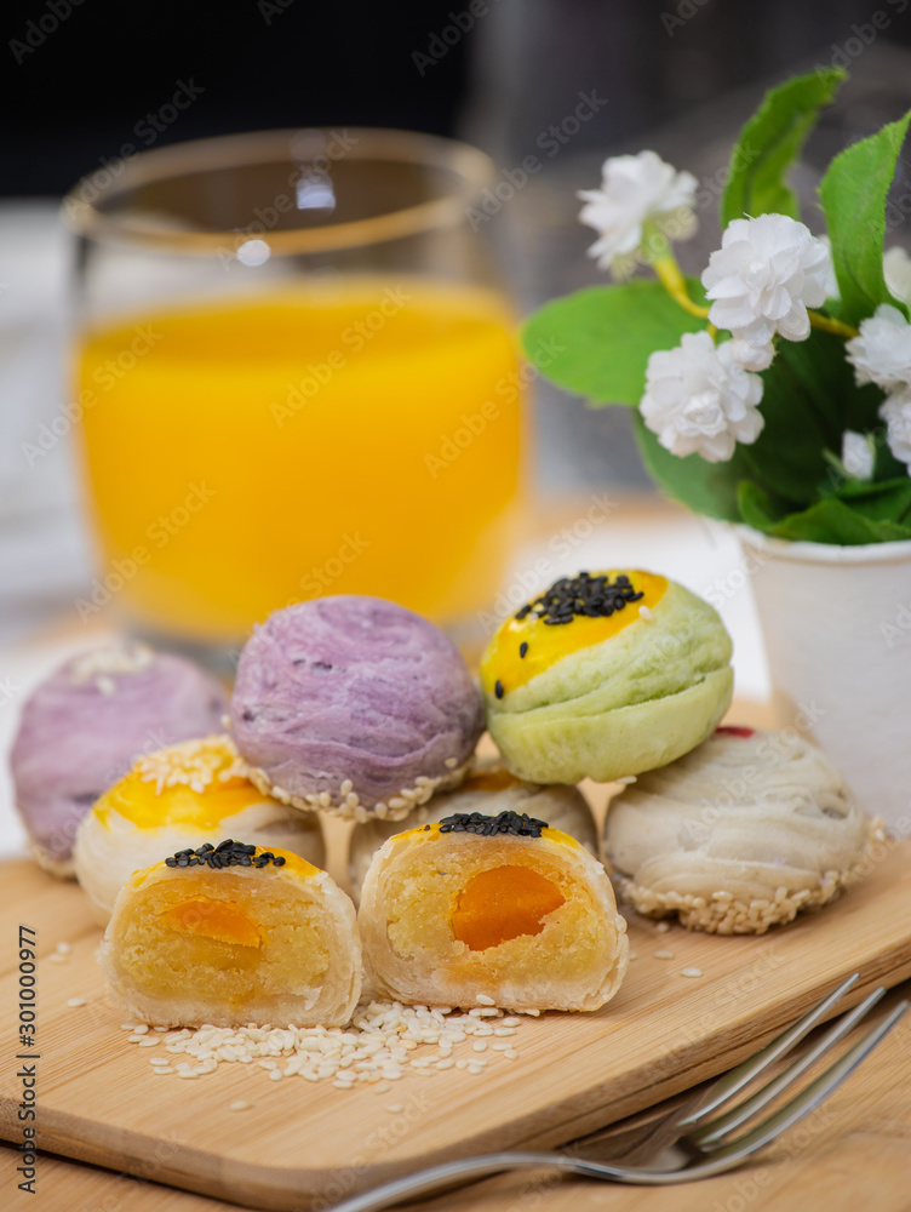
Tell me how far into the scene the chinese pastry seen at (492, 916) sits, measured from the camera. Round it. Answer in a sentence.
The estimated depth of the chinese pastry seen at (492, 916) from the camera is 34 centimetres.
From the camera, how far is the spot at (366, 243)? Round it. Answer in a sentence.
The camera's distance to the spot at (366, 243) comes out to 49 centimetres.
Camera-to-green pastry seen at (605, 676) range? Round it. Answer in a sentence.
The distance between the lens and the green pastry seen at (605, 676) is 36 centimetres.
